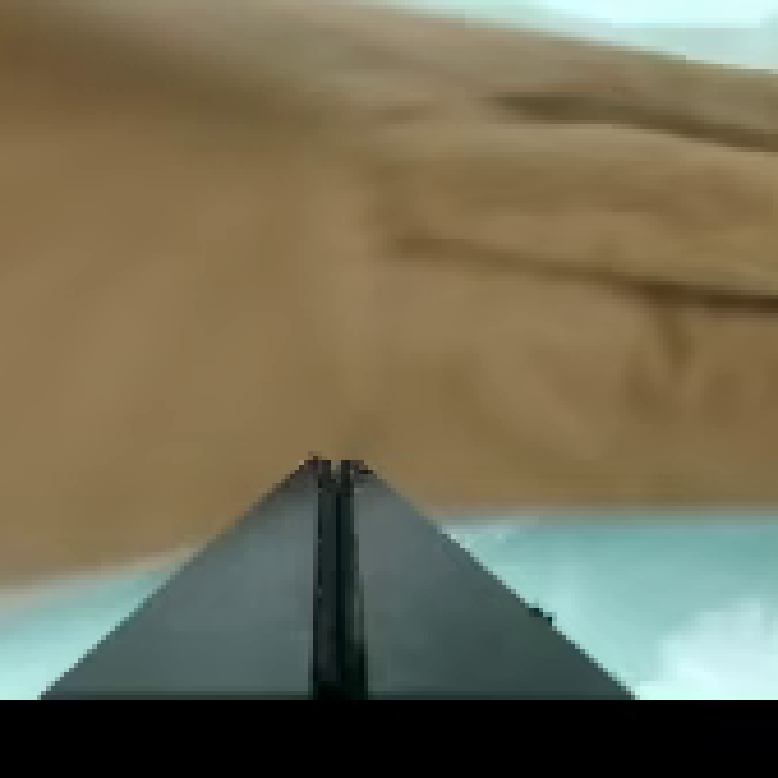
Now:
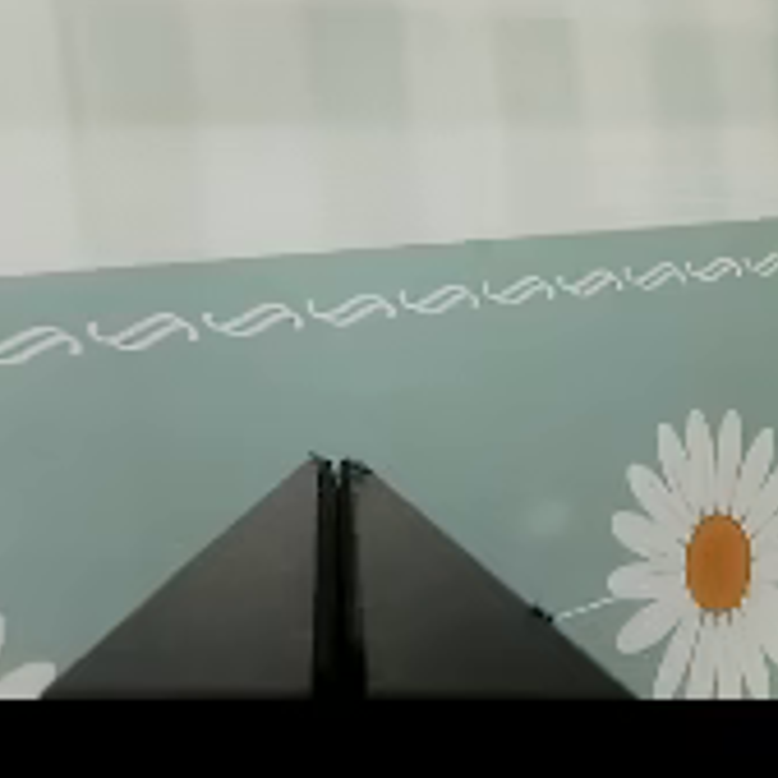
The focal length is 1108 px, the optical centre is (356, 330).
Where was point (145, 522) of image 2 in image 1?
out of view
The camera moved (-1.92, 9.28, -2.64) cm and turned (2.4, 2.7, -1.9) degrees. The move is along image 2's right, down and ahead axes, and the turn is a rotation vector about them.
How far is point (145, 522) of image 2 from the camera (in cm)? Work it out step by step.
Match in image 1: out of view, so can't triangulate
Depth ≈ 30.1 cm
